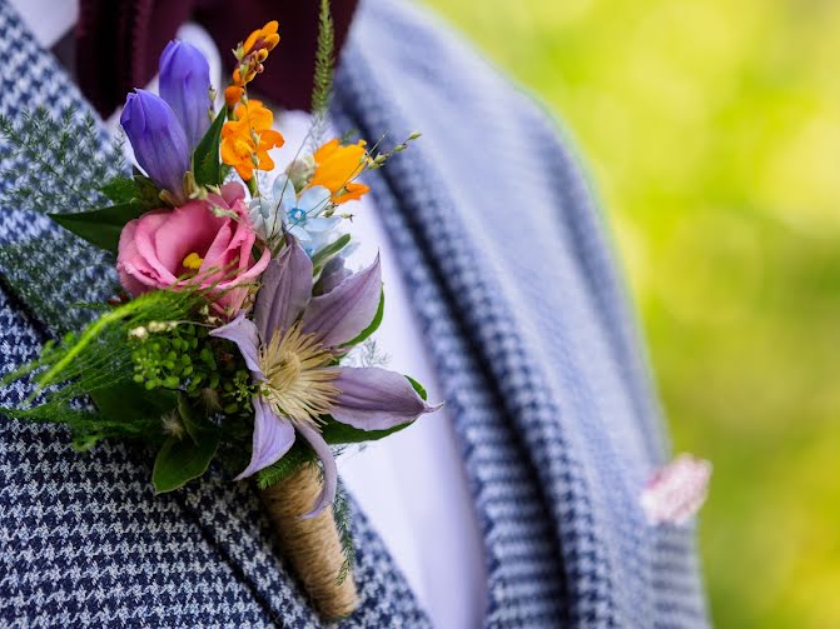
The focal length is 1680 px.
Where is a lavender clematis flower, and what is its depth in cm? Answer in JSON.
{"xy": [309, 360], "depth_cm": 40.5}
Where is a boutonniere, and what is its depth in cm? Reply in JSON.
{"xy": [208, 294], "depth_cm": 39.1}
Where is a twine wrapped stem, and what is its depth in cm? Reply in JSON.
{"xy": [311, 542], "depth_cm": 44.8}
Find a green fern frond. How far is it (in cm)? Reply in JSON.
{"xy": [35, 145], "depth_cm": 42.4}
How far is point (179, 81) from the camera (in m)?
0.406
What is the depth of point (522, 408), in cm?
57.0
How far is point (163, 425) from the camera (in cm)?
42.0
